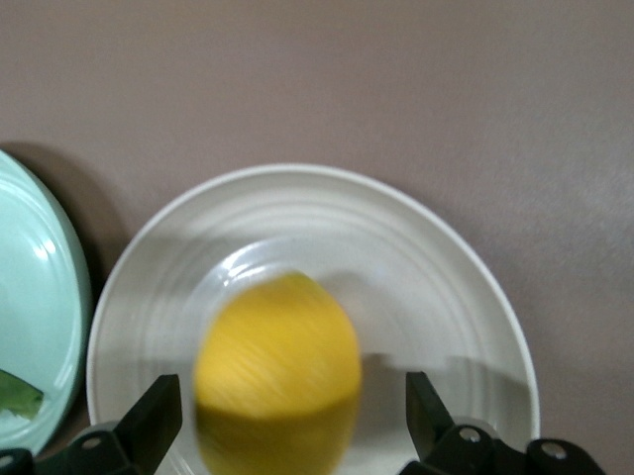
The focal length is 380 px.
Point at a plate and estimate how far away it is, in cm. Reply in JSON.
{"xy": [45, 284], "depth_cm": 21.2}
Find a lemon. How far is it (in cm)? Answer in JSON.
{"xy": [278, 365], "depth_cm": 13.1}
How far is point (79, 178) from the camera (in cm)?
21.7
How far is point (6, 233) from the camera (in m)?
0.22
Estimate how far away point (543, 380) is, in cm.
16.4
